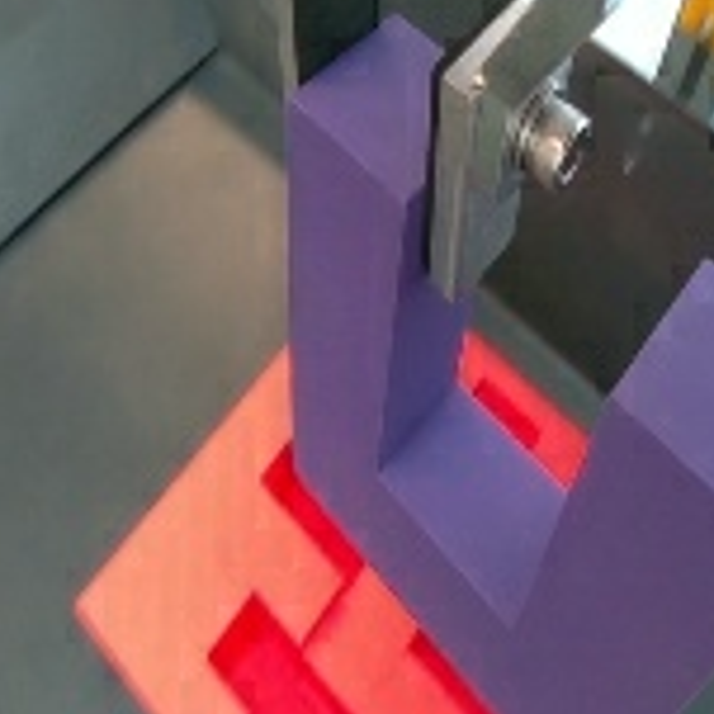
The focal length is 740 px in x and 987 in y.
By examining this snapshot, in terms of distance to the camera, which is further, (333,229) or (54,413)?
(54,413)

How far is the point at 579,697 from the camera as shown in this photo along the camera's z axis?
0.491ft

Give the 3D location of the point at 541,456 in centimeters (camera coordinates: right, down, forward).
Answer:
(10.1, 4.1, 40.4)

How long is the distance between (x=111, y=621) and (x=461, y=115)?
311mm

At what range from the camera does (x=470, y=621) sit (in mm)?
171

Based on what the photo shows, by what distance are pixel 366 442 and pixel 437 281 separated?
0.144 ft

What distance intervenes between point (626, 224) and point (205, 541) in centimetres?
27.2

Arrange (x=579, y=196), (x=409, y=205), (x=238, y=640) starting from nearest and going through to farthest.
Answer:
(x=409, y=205) → (x=238, y=640) → (x=579, y=196)

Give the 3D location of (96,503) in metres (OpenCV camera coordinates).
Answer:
(-0.156, 0.066, 0.444)

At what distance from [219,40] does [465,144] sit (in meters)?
0.520

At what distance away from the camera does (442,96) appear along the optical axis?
0.119 m

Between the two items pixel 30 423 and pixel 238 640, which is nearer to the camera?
pixel 238 640

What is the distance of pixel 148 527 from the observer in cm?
38.3

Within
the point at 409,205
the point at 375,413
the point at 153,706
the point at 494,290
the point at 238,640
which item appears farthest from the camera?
the point at 494,290

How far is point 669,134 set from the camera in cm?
39.4

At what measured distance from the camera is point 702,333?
11.5 cm

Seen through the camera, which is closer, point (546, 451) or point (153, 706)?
point (153, 706)

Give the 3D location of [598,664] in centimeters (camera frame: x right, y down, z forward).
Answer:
(4.6, 4.4, 14.0)

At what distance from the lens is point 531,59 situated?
11.3 cm

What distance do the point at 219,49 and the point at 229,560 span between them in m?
0.347

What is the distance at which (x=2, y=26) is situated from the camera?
0.508m

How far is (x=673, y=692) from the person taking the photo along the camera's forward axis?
12.8 centimetres
